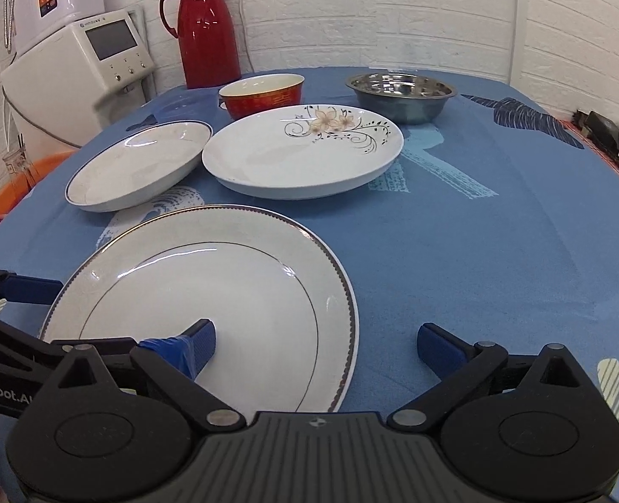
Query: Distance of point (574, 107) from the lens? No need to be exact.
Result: 60 cm.
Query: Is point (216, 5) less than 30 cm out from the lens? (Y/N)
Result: N.
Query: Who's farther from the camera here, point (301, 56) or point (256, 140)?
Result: Point (301, 56).
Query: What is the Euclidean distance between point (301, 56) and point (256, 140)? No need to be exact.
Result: 52 cm.
